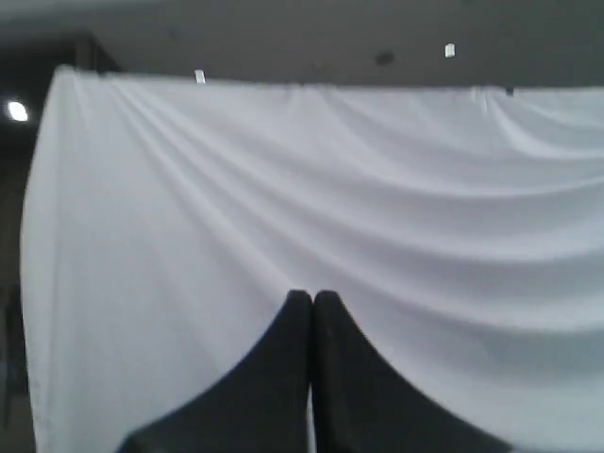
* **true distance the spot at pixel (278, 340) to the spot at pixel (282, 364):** 0.4 inches
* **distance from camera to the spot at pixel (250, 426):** 2.4 inches
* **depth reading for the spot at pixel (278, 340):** 3.6 inches
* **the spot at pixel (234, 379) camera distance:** 3.1 inches
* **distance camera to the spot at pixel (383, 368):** 3.2 inches
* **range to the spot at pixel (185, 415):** 2.6 inches
